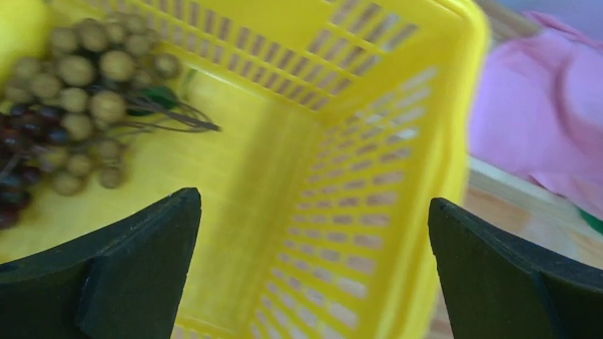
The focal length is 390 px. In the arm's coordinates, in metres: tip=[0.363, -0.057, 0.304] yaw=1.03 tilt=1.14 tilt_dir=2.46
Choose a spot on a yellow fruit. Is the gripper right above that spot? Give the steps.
Yellow fruit: at (10, 30)
Where the gripper would land: (237, 233)
Offset right in the picture ~ -0.212 m
Offset up in the picture ~ 0.160 m
Picture right, in the arm's axes = (cos(yaw), sin(yaw)) = (cos(1.03), sin(1.03)) = (0.515, 0.857)
Picture up, in the arm's axes = (-sin(yaw), cos(yaw)) = (-0.857, 0.515)
Move = offset right * picture right + offset up * picture up = -0.212 * (0.515, 0.857) + 0.160 * (-0.857, 0.515) = (-0.246, -0.099) m
Target = tip + move = (0.363, -0.057) + (-0.246, -0.099) = (0.117, -0.156) m
Length of the move = sqrt((-0.246)**2 + (-0.099)**2) = 0.265 m
Lined up (within 0.02 m)? 0.265 >= 0.02, so no
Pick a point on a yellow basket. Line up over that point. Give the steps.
Yellow basket: at (389, 140)
Where the gripper would land: (237, 233)
Offset right in the picture ~ 0.088 m
Offset up in the picture ~ 0.062 m
Picture right, in the arm's axes = (cos(yaw), sin(yaw)) = (cos(1.03), sin(1.03)) = (0.515, 0.857)
Picture up, in the arm's axes = (-sin(yaw), cos(yaw)) = (-0.857, 0.515)
Move = offset right * picture right + offset up * picture up = 0.088 * (0.515, 0.857) + 0.062 * (-0.857, 0.515) = (-0.008, 0.107) m
Target = tip + move = (0.363, -0.057) + (-0.008, 0.107) = (0.355, 0.050) m
Length of the move = sqrt((-0.008)**2 + 0.107**2) = 0.107 m
Lined up before moving (within 0.02 m)? 0.107 >= 0.02, so no
